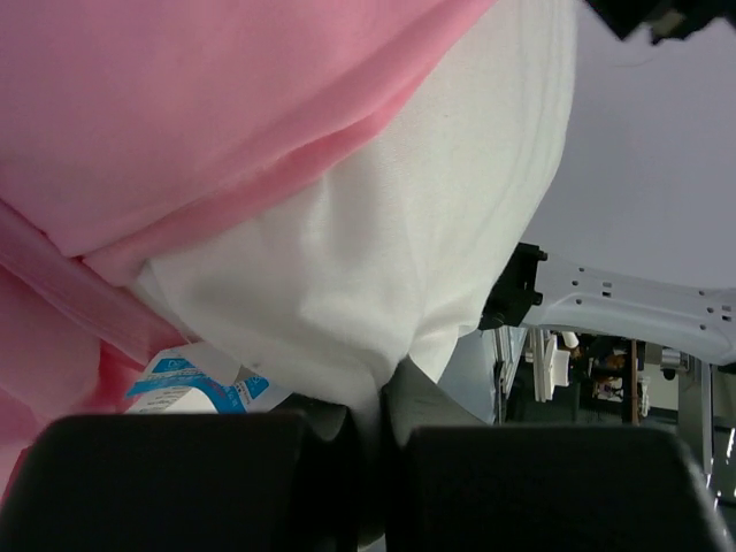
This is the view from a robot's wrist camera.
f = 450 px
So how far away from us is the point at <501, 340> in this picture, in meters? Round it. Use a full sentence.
In this image, the depth of the point at <501, 340> is roughly 1.01 meters.

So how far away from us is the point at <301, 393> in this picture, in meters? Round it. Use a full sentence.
In this image, the depth of the point at <301, 393> is roughly 0.10 meters.

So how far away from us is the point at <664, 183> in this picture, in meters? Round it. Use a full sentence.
In this image, the depth of the point at <664, 183> is roughly 0.63 meters.

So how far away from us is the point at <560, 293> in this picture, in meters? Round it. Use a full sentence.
In this image, the depth of the point at <560, 293> is roughly 0.43 meters.

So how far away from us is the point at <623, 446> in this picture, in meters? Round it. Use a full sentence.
In this image, the depth of the point at <623, 446> is roughly 0.03 meters.

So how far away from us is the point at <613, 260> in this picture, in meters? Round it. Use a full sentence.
In this image, the depth of the point at <613, 260> is roughly 0.71 meters.

